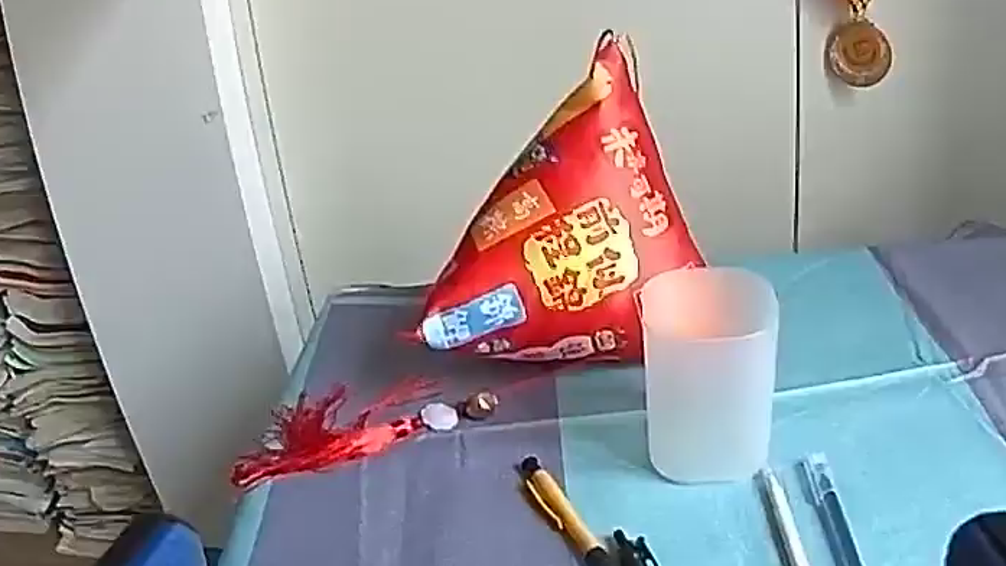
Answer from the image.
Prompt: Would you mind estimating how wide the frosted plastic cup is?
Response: About 6.4 centimeters, judging by the image.

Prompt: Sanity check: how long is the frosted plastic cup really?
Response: Estimated 11.3 centimeters.

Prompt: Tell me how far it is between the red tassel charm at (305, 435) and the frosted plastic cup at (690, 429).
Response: It's about 23.3 centimeters.

